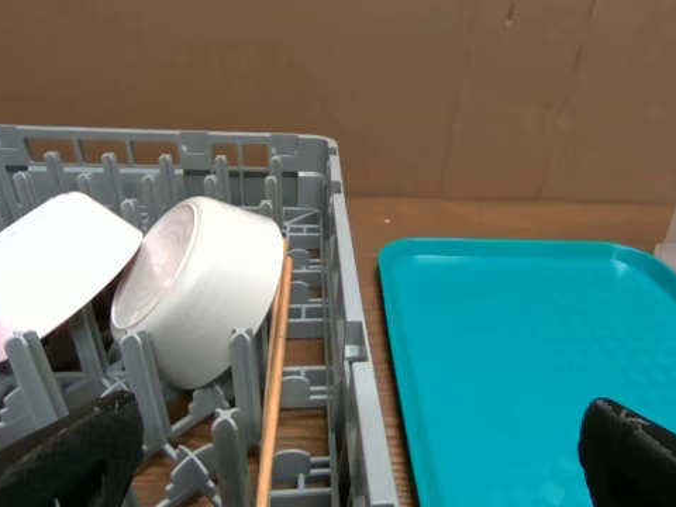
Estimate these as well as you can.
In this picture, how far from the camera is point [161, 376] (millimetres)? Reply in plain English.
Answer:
Point [161, 376] is at a depth of 258 millimetres.
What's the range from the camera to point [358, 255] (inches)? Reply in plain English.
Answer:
Point [358, 255] has a depth from the camera of 19.1 inches.
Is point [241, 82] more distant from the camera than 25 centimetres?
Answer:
Yes.
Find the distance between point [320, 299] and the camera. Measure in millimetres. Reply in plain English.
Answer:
Point [320, 299] sits 390 millimetres from the camera.
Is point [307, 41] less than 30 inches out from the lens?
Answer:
Yes.
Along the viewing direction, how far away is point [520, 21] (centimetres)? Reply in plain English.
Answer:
Measured from the camera, point [520, 21] is 52.2 centimetres away.
